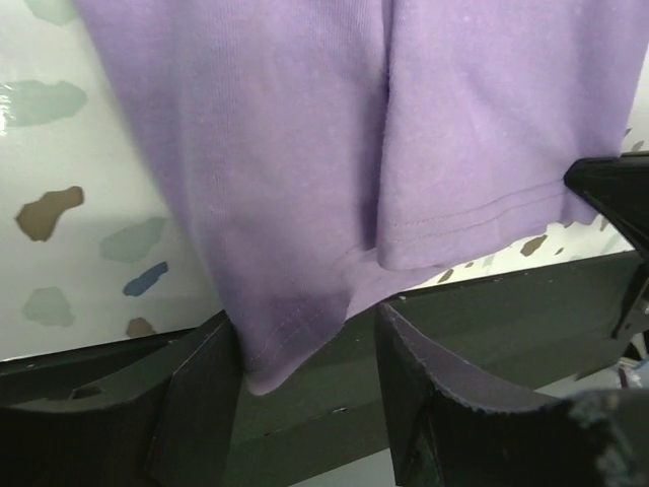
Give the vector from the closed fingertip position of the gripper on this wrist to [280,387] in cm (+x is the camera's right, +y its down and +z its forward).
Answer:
(-1.4, 3.8, 2.6)

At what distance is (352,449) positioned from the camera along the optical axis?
0.23 meters

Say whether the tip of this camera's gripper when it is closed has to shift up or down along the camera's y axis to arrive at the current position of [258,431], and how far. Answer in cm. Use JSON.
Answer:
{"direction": "down", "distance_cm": 6.1}

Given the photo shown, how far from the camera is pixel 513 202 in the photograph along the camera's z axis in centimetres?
18.1

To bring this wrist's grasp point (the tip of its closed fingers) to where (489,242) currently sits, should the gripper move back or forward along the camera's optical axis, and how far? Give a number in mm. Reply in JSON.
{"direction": "forward", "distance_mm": 23}

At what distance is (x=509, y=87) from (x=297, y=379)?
0.15m

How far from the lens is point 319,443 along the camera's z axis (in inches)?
8.21

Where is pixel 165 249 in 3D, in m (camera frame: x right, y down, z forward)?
(-0.053, 0.001, 0.125)

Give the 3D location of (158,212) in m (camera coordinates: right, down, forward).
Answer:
(-0.052, -0.010, 0.119)

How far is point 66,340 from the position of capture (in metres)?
0.12

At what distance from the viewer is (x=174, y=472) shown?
0.261ft

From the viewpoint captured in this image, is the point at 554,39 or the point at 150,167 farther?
the point at 554,39

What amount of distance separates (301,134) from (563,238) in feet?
0.61

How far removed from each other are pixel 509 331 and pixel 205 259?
0.20 metres

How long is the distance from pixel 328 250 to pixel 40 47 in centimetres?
9.6

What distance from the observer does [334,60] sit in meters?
0.11

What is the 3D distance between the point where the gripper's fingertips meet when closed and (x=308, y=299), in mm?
5

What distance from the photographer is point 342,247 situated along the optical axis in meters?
0.14

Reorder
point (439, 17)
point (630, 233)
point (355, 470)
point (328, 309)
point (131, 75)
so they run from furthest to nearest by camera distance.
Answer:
point (355, 470) > point (630, 233) > point (328, 309) > point (439, 17) > point (131, 75)

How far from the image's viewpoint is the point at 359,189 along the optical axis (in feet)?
0.45

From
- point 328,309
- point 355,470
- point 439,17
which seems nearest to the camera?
point 439,17

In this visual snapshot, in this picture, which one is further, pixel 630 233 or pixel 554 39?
pixel 630 233

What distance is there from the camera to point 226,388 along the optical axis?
0.12m

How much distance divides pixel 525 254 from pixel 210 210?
7.07 inches

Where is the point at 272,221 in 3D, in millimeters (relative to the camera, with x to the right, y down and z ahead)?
(-19, -8, 127)

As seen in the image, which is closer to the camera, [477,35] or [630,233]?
[477,35]

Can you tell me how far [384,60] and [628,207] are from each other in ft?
0.47
